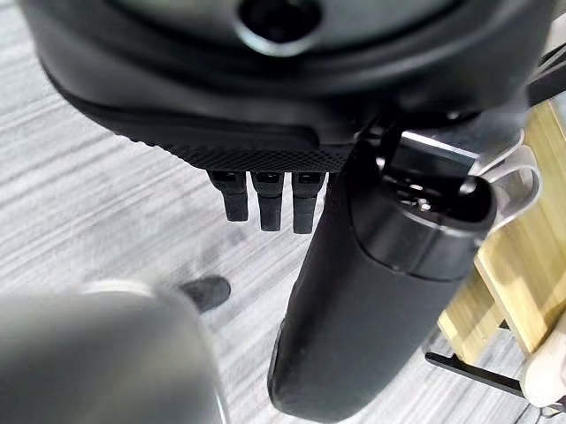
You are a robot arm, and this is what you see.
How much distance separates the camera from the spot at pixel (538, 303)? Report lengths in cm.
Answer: The spot at pixel (538, 303) lies at roughly 49.7 cm from the camera.
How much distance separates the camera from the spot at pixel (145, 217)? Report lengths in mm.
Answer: The spot at pixel (145, 217) is at a depth of 503 mm.
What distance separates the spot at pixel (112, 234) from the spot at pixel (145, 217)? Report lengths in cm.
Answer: Straight-line distance, the spot at pixel (112, 234) to the spot at pixel (145, 217): 6.0 cm.
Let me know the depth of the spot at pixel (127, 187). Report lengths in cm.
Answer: In camera coordinates, the spot at pixel (127, 187) has a depth of 49.6 cm.
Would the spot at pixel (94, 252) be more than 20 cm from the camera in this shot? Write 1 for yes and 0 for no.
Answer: 1
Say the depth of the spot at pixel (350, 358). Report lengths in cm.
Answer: Along the camera's viewing axis, the spot at pixel (350, 358) is 6.9 cm out.
